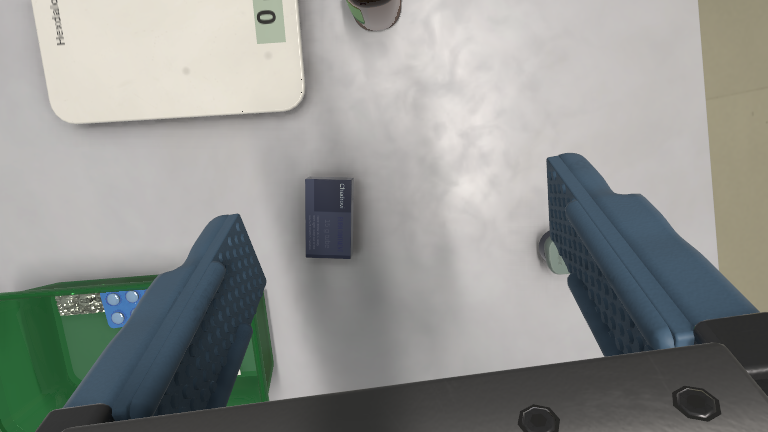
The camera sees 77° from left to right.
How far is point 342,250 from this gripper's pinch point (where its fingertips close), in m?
0.273

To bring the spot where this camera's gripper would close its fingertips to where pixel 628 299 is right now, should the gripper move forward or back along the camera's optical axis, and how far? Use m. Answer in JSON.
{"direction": "back", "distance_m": 0.066}

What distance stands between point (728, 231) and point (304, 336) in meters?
1.023

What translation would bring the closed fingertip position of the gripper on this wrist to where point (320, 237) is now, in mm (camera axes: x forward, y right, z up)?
(267, -59, -16)

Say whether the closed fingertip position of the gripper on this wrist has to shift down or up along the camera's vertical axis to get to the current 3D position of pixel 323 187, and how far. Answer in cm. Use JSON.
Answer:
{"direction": "up", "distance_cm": 2.7}

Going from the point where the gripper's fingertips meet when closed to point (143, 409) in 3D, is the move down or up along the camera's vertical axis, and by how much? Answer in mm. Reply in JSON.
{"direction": "down", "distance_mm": 33}

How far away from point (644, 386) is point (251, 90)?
0.392 metres

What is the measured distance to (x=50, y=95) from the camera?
407mm

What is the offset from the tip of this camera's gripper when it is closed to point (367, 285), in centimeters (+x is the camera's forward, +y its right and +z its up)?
(29.5, -1.9, -6.2)

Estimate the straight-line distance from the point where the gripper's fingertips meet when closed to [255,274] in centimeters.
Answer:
4.9

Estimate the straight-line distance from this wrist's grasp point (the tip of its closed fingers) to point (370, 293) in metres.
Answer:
0.305

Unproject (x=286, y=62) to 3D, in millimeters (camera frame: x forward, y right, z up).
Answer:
(396, -80, 127)

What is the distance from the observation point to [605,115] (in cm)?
41.2

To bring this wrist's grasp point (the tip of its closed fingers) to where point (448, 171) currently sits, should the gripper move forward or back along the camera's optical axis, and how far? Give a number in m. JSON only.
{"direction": "forward", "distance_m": 0.272}

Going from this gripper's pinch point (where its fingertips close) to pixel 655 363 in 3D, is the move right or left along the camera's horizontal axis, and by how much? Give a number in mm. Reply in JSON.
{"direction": "right", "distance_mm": 31}

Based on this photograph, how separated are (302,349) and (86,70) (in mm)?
309

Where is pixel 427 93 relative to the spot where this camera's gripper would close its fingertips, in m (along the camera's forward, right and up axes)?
(0.261, 0.034, 0.108)

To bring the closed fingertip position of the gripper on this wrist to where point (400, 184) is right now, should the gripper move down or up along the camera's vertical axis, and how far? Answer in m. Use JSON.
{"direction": "up", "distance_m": 0.031}

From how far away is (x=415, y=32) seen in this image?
405mm

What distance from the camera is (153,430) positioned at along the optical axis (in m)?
0.068
